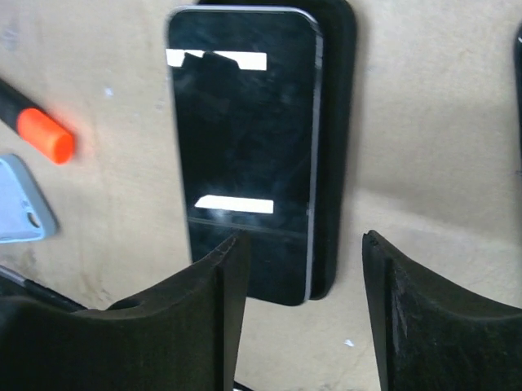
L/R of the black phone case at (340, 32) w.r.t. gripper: right
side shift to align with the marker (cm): left: 19.1
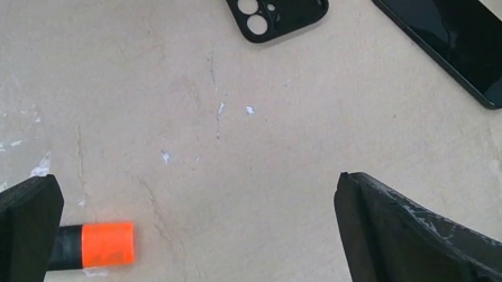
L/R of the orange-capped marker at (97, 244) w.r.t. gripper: left
